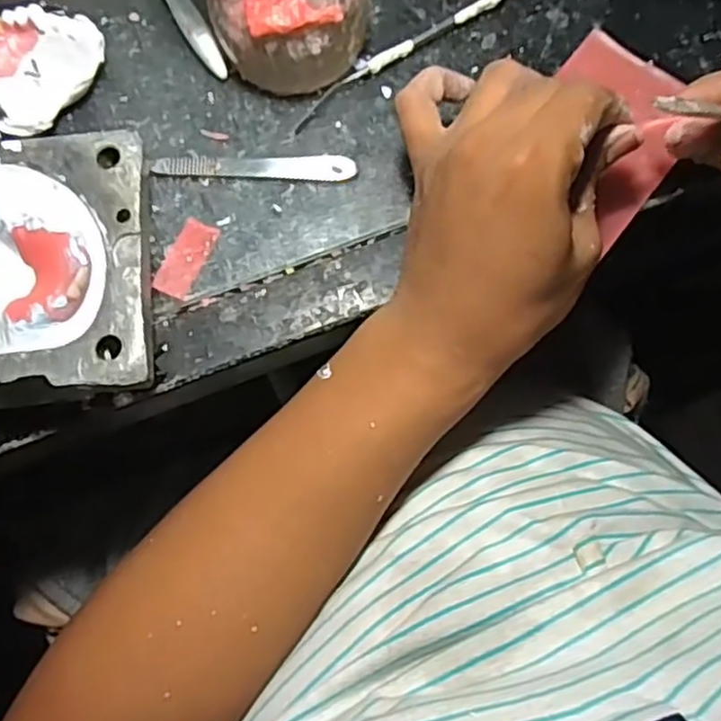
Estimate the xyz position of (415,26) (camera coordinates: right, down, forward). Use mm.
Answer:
(29, -177, 378)

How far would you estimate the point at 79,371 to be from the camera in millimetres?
289

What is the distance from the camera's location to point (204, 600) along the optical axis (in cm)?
28.7

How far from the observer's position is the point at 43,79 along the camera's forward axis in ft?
1.194

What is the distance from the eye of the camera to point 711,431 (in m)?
0.905

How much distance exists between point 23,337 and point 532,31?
29.4 cm

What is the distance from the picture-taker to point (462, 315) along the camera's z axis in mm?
289

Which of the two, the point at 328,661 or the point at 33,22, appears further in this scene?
the point at 33,22

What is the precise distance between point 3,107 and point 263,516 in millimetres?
234

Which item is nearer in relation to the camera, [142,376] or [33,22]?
[142,376]

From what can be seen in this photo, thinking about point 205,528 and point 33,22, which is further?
point 33,22

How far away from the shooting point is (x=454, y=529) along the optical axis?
30.7cm

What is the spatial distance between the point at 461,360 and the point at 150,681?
0.575 feet

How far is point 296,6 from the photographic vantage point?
12.55 inches

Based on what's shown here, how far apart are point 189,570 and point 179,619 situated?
0.019 metres

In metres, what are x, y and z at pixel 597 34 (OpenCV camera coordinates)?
(0.124, -0.171, 0.373)

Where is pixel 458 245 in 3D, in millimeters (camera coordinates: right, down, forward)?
(40, -46, 289)

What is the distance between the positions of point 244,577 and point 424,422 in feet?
0.317

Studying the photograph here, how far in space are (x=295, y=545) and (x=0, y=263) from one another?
173 millimetres

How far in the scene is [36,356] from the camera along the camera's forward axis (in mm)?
291

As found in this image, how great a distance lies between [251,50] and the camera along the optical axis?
1.105 feet
